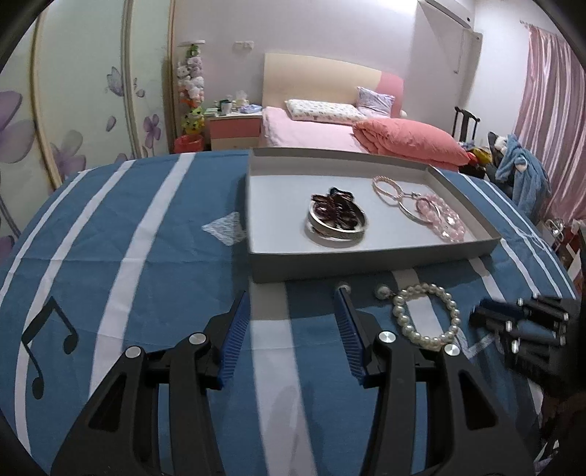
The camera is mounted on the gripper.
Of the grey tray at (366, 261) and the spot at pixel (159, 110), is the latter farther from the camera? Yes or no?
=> Yes.
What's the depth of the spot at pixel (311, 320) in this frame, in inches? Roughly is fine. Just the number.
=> 6
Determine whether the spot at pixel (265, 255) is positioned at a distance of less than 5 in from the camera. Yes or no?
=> No.
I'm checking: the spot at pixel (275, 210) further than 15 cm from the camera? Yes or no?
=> Yes.
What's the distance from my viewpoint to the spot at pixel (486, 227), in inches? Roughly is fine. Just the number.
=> 9
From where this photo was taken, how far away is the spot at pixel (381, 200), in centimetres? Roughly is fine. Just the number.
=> 28
